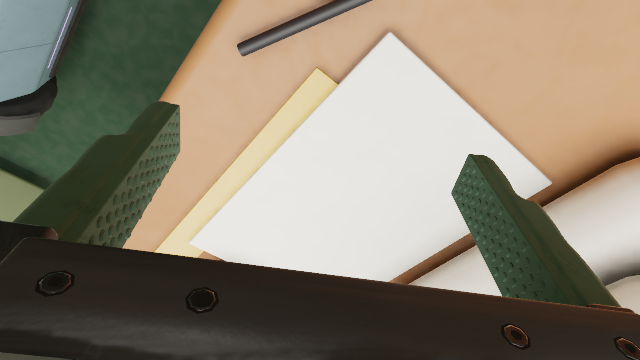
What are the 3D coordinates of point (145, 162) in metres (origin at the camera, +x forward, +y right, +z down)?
(0.114, -0.051, -0.005)

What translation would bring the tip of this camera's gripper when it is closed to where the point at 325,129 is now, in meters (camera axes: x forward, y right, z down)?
(0.234, 0.003, -0.039)

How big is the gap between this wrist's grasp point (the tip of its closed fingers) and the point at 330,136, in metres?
0.24

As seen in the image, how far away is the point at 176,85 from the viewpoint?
14.62 inches

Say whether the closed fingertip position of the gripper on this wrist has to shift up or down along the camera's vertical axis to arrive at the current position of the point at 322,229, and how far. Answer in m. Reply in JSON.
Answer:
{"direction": "down", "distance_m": 0.073}

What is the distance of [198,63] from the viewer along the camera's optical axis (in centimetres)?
35.4

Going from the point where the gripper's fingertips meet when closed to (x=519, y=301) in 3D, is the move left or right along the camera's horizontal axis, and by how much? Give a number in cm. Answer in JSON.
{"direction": "right", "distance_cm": 3.4}

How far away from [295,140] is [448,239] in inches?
9.51

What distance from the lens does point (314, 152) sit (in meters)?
0.41

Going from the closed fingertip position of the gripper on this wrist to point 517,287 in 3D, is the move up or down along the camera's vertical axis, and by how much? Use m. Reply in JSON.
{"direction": "down", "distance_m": 0.042}

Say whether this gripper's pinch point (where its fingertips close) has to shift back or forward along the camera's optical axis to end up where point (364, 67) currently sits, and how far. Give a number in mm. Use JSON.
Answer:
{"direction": "forward", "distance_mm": 190}

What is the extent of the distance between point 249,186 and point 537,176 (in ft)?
1.04

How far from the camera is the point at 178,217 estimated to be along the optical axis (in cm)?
48.6

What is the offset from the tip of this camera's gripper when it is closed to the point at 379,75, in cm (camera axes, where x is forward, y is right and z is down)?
(19.5, 5.1, -8.2)

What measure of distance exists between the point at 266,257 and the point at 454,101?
31.0 centimetres

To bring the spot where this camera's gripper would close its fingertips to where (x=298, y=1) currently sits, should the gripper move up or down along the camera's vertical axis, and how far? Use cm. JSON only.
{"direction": "up", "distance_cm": 13.4}

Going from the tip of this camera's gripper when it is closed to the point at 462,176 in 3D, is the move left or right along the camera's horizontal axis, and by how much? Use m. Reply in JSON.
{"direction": "right", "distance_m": 0.054}

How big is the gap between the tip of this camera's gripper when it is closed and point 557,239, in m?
0.08

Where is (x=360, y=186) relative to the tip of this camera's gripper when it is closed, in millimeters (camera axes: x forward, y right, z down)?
(283, 43, 18)

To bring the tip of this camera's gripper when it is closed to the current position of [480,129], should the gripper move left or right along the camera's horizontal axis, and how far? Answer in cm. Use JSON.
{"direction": "right", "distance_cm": 15.6}
